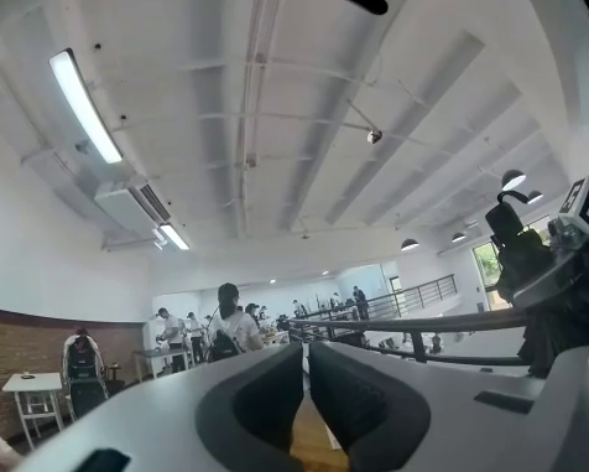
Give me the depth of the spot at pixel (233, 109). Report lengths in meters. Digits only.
1.904
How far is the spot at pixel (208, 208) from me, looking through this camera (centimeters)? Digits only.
362.3
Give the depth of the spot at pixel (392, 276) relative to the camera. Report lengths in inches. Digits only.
226.6
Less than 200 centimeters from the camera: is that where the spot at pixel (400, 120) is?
No.
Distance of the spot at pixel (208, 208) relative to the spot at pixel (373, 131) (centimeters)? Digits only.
319.2
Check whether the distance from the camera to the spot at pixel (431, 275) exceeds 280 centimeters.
Yes.
